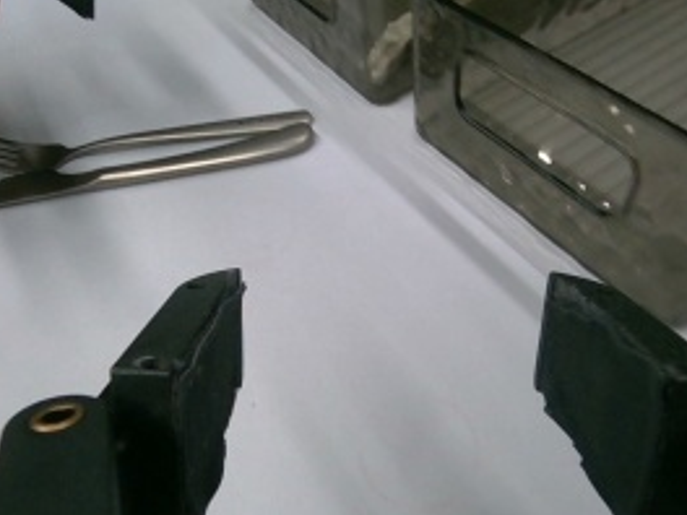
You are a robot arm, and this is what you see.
Ranking the spot at column 29, row 113 and the spot at column 529, row 180 by distance from the camera, which comes out farther? Answer: the spot at column 29, row 113
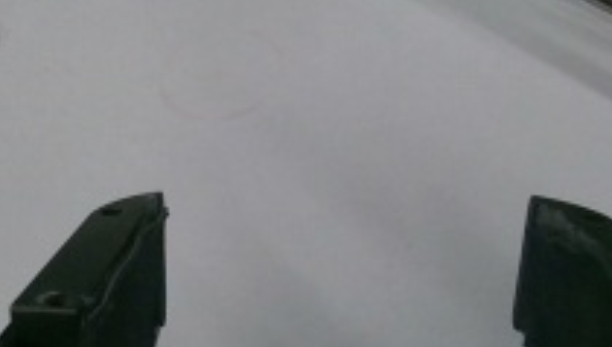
Ranking the spot at column 220, row 126 and the spot at column 464, row 322 by distance from the camera, which comes out farther? Answer: the spot at column 220, row 126
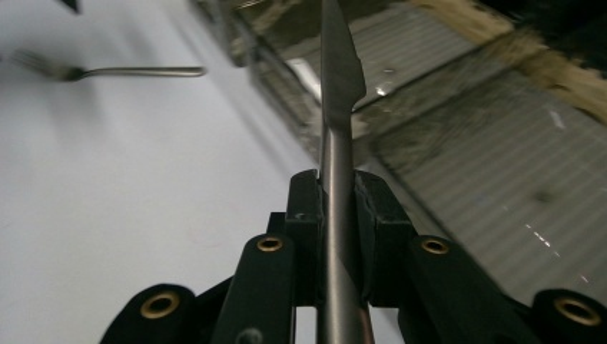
Ranking the spot at column 181, row 138 and the spot at column 458, row 237 by distance from the camera, which comes out farther? Answer: the spot at column 181, row 138
